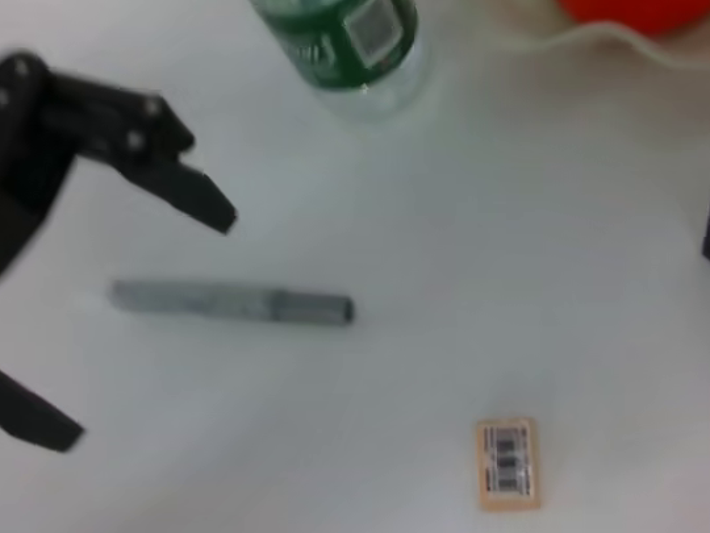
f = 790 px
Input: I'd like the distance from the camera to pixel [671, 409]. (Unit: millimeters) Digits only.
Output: 280
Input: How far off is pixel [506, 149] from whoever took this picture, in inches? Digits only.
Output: 13.4
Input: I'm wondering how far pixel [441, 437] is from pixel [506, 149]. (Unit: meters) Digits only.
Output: 0.125
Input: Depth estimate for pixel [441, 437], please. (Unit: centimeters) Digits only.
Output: 30.3
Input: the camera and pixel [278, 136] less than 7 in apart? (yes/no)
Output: No.
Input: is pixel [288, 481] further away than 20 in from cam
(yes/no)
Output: No.
